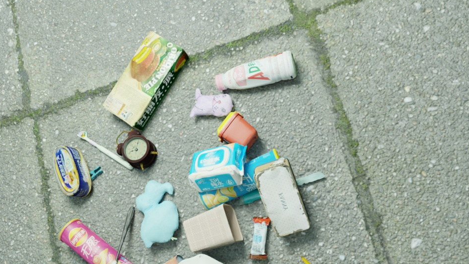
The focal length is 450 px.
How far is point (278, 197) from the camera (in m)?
0.994
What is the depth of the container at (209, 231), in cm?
107.7
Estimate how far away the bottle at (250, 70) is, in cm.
112.1
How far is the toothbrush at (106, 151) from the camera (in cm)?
122.2
